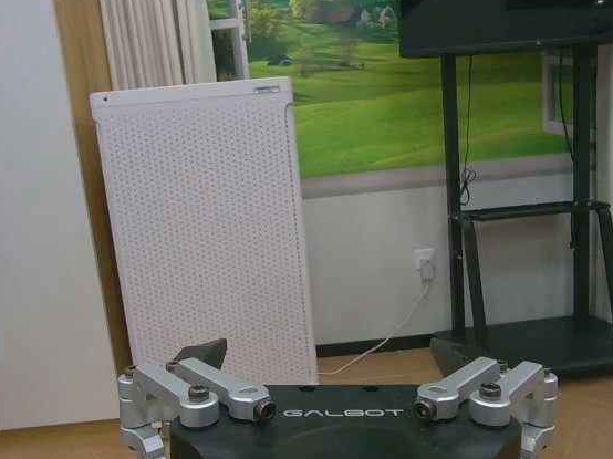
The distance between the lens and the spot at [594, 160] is 1.79 m.
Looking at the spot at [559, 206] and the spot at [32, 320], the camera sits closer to the spot at [32, 320].
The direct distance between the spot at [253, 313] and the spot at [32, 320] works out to 0.69 m.
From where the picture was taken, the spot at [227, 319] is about 1.30 m away.
